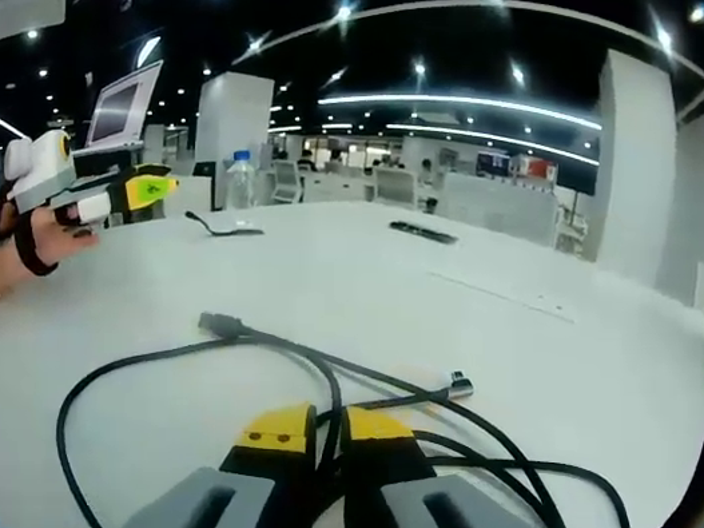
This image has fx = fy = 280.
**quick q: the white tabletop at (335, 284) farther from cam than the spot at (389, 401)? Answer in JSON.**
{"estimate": true}

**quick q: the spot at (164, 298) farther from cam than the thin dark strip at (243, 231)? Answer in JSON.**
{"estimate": false}

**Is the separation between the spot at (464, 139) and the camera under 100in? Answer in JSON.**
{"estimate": false}

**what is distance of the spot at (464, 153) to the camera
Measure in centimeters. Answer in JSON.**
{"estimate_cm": 506.1}

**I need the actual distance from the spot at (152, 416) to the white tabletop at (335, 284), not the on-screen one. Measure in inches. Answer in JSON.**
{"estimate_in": 8.7}

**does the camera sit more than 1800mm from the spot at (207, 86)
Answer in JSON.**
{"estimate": true}

